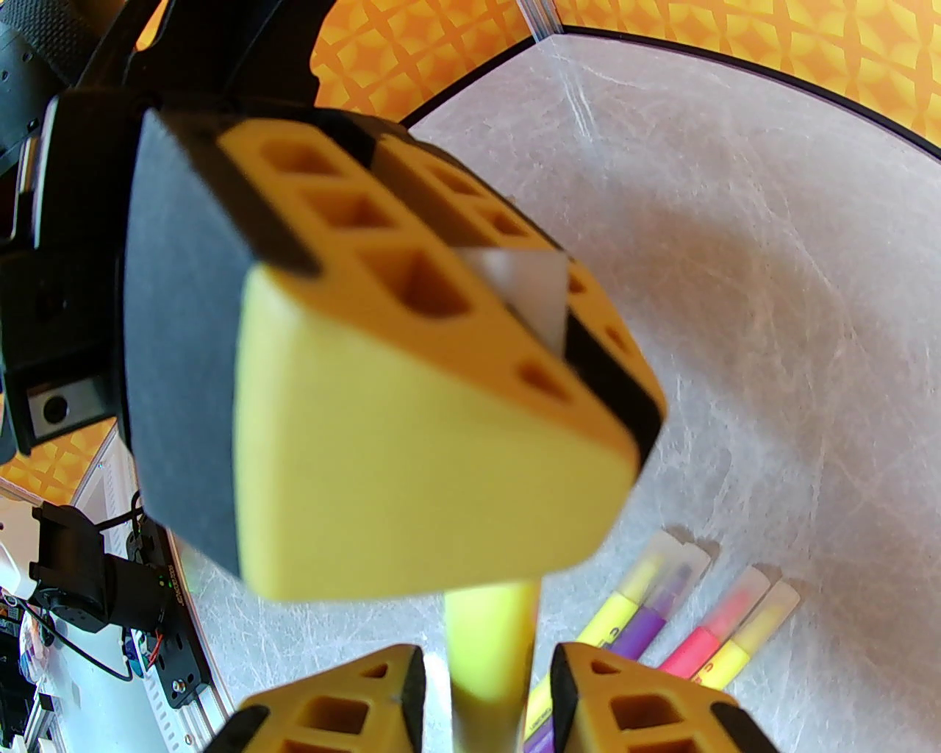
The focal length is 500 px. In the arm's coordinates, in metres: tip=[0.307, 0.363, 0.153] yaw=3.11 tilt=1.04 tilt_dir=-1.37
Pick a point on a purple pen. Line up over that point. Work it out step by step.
Purple pen: at (671, 592)
Where the gripper would land: (485, 651)
Gap right in the picture: about 0.039 m
Gap up in the picture: about 0.024 m
Picture right, in the arm's axes = (cos(yaw), sin(yaw)) = (cos(3.11), sin(3.11)) = (-1.000, 0.032)
Picture up, in the arm's axes = (-sin(yaw), cos(yaw)) = (-0.032, -1.000)
Move = gap right * picture right + gap up * picture up = 0.039 * (-1.000, 0.032) + 0.024 * (-0.032, -1.000) = (-0.040, -0.023) m
Goal = tip + move = (0.307, 0.363) + (-0.040, -0.023) = (0.267, 0.340) m
Distance to move = sqrt((-0.040)^2 + (-0.023)^2) = 0.046 m
Lined up already (within 0.02 m)? 0.046 >= 0.02, so no
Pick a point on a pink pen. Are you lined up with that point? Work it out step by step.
Pink pen: at (720, 623)
Where the gripper would land: (485, 651)
Gap right in the picture: about 0.061 m
Gap up in the picture: about 0.005 m
Picture right, in the arm's axes = (cos(yaw), sin(yaw)) = (cos(3.11), sin(3.11)) = (-1.000, 0.032)
Picture up, in the arm's axes = (-sin(yaw), cos(yaw)) = (-0.032, -1.000)
Move = gap right * picture right + gap up * picture up = 0.061 * (-1.000, 0.032) + 0.005 * (-0.032, -1.000) = (-0.061, -0.003) m
Goal = tip + move = (0.307, 0.363) + (-0.061, -0.003) = (0.246, 0.360) m
Distance to move = sqrt((-0.061)^2 + (-0.003)^2) = 0.061 m
Lined up (within 0.02 m)? 0.061 >= 0.02, so no
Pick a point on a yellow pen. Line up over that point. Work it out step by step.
Yellow pen: at (782, 600)
Where the gripper would land: (485, 651)
Gap right in the picture: about 0.091 m
Gap up in the picture: about 0.009 m
Picture right, in the arm's axes = (cos(yaw), sin(yaw)) = (cos(3.11), sin(3.11)) = (-1.000, 0.032)
Picture up, in the arm's axes = (-sin(yaw), cos(yaw)) = (-0.032, -1.000)
Move = gap right * picture right + gap up * picture up = 0.091 * (-1.000, 0.032) + 0.009 * (-0.032, -1.000) = (-0.091, -0.006) m
Goal = tip + move = (0.307, 0.363) + (-0.091, -0.006) = (0.216, 0.357) m
Distance to move = sqrt((-0.091)^2 + (-0.006)^2) = 0.091 m
Lined up already (within 0.02 m)? 0.091 >= 0.02, so no
